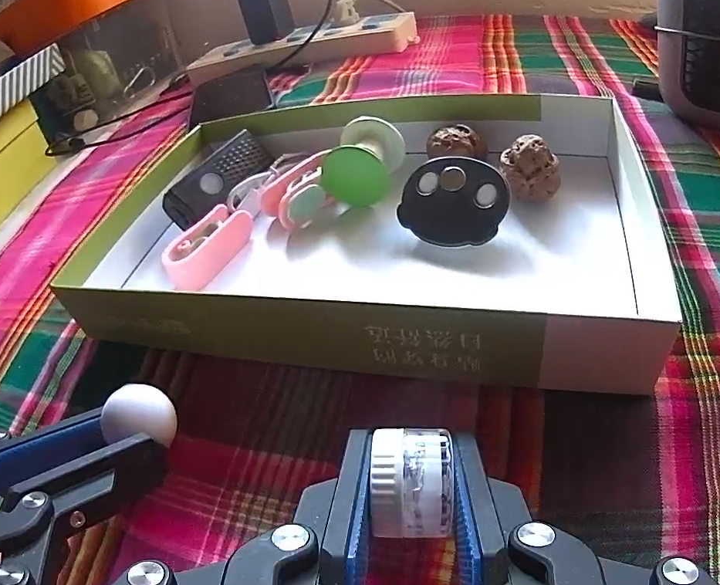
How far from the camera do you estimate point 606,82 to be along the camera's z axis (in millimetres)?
296

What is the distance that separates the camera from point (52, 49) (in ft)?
1.344

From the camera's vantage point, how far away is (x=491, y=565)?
0.069 metres

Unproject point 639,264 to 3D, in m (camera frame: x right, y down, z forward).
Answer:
(0.101, -0.012, 0.152)

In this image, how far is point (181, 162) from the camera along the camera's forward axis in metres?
0.265

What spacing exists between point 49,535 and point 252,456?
74mm

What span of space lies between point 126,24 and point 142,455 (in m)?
0.609

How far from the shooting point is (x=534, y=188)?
18.6 cm

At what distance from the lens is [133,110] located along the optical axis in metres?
0.511

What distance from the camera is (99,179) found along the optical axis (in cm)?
36.2

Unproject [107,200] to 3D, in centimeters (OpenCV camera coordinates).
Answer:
(-19.6, -7.3, 32.6)

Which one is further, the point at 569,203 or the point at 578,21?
the point at 578,21

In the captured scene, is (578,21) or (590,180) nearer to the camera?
(590,180)

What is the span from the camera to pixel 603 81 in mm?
297

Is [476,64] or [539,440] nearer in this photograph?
[539,440]

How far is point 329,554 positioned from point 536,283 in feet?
0.420

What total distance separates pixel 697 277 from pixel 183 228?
24.5cm

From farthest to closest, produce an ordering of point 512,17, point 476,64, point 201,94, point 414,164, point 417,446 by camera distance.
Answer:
point 512,17 → point 201,94 → point 476,64 → point 414,164 → point 417,446

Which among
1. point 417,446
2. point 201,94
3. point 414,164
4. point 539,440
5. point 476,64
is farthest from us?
point 201,94

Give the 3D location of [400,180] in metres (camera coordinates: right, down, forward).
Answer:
(0.020, -0.056, 0.234)

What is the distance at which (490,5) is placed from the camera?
493 mm

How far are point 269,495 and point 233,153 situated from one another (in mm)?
186
